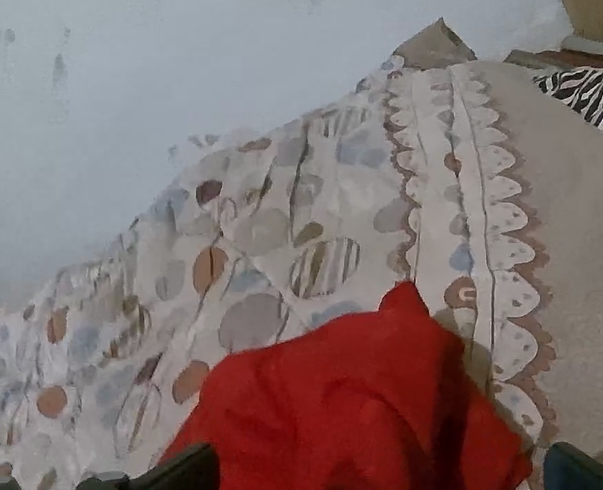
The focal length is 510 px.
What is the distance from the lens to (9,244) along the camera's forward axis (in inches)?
70.31

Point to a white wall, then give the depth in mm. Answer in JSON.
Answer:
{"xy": [98, 19], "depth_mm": 1409}

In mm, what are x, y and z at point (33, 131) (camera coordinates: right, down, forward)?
(-926, -412, 1584)

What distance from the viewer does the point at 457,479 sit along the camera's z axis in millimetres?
206

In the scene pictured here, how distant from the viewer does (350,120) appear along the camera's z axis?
0.727 metres

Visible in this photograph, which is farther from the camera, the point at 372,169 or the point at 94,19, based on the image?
the point at 94,19

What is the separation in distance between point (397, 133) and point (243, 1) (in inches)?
38.59

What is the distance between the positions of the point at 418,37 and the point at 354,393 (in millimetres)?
1091

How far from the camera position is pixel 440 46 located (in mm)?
1107

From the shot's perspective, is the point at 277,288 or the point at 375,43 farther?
the point at 375,43

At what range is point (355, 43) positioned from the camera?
137.6cm

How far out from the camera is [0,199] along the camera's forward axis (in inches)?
67.24

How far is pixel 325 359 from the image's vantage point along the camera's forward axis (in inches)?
10.37

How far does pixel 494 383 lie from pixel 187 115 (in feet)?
4.652

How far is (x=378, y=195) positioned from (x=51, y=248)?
158.4 centimetres

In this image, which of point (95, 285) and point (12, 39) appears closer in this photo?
point (95, 285)

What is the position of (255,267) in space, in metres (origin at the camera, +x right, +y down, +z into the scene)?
(-0.051, 0.024, 0.569)

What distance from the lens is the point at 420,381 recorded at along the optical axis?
229 millimetres
